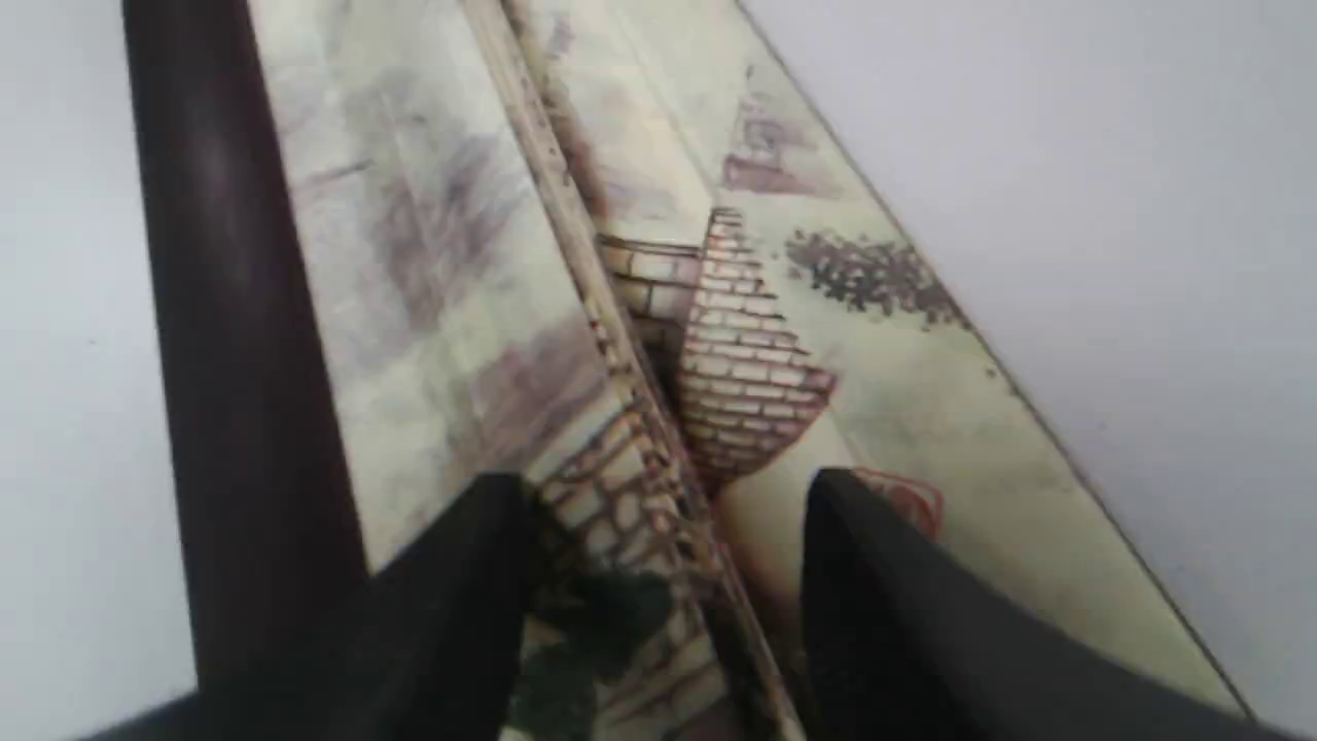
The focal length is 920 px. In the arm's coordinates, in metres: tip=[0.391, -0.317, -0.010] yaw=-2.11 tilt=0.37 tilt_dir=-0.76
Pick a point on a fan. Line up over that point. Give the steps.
Fan: pixel (740, 351)
Going straight down, the gripper lands at: (661, 541)
Offset right in the image ≈ 0.013 m
Offset up in the image ≈ 0.025 m
Image right, in the arm's axes = (cos(yaw), sin(yaw)) = (cos(-2.11), sin(-2.11)) = (-0.513, -0.858)
Image up, in the arm's axes = (-sin(yaw), cos(yaw)) = (0.858, -0.513)
Move = offset right × image right + offset up × image up = 0.013 × (-0.513, -0.858) + 0.025 × (0.858, -0.513) = (0.015, -0.024) m
Target = tip + move = (0.391, -0.317) + (0.015, -0.024) = (0.406, -0.341) m
Length of the move = √(0.015² + (-0.024)²) = 0.028 m
Lined up before the move (within 0.02 m)? 0.028 ≥ 0.02, so no
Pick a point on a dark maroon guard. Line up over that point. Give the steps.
Dark maroon guard: pixel (226, 339)
Going straight down, the gripper lands at: (661, 541)
Offset right in the image ≈ -0.059 m
Offset up in the image ≈ 0.026 m
Image right, in the arm's axes = (cos(yaw), sin(yaw)) = (cos(-2.11), sin(-2.11)) = (-0.513, -0.858)
Image up, in the arm's axes = (-sin(yaw), cos(yaw)) = (0.858, -0.513)
Move = offset right × image right + offset up × image up = -0.059 × (-0.513, -0.858) + 0.026 × (0.858, -0.513) = (0.053, 0.037) m
Target = tip + move = (0.391, -0.317) + (0.053, 0.037) = (0.444, -0.280) m
Length of the move = √(0.053² + 0.037²) = 0.065 m
Lined up before the move (within 0.02 m)? 0.065 ≥ 0.02, so no
